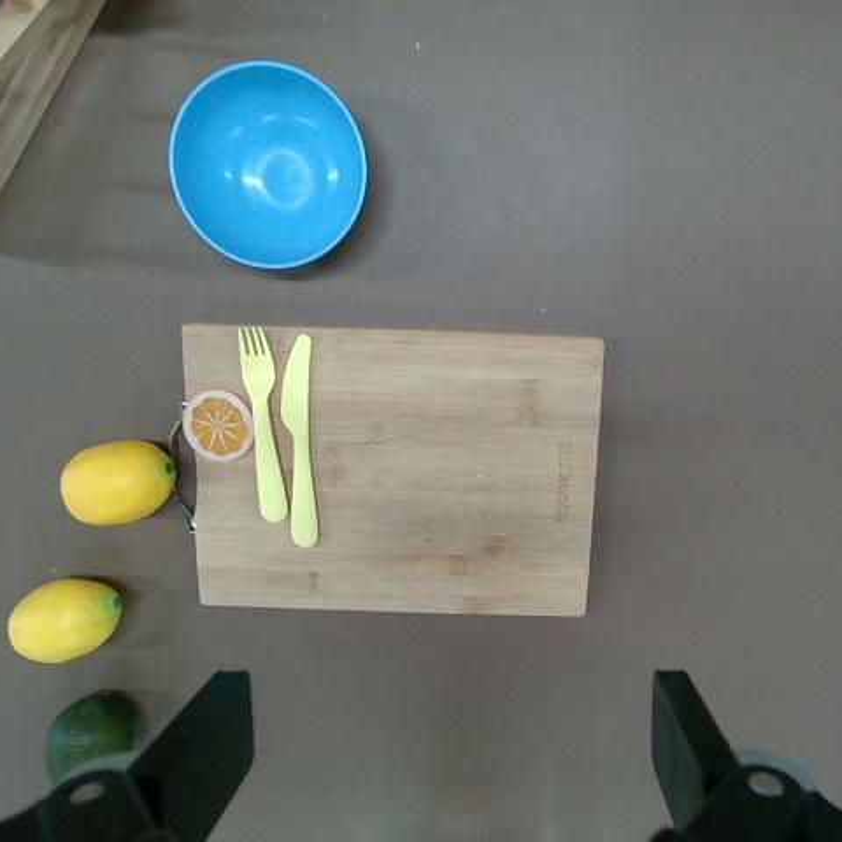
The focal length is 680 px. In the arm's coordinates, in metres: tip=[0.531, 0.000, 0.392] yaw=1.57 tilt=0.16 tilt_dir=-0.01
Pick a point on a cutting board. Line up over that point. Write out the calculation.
Cutting board: pixel (439, 474)
Going straight down, the gripper lands at: (483, 385)
Error right in the picture ≈ -0.038 m
Error up in the picture ≈ -0.072 m
Picture right, in the arm's axes = (cos(yaw), sin(yaw)) = (cos(1.57), sin(1.57)) = (0.001, 1.000)
Picture up, in the arm's axes = (-sin(yaw), cos(yaw)) = (-1.000, 0.001)
Move = error right × picture right + error up × picture up = -0.038 × (0.001, 1.000) + (-0.072) × (-1.000, 0.001) = (0.072, -0.038) m
Target = tip + move = (0.531, 0.000) + (0.072, -0.038) = (0.603, -0.038) m
Distance to move = √(0.072² + (-0.038)²) = 0.081 m
Lined up to begin with (within 0.02 m)? 0.081 ≥ 0.02, so no
